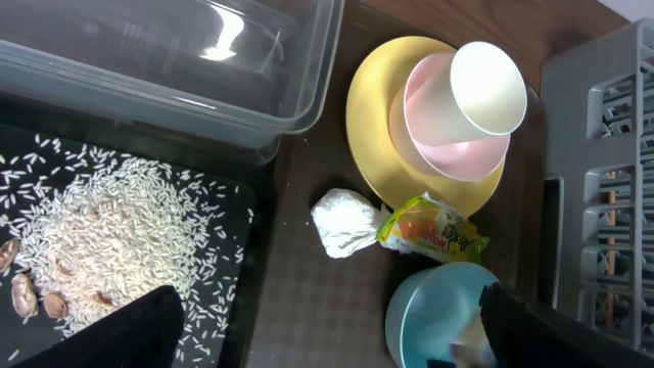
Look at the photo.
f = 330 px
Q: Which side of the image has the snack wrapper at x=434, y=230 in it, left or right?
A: right
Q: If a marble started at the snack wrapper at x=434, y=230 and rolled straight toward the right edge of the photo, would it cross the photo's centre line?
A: no
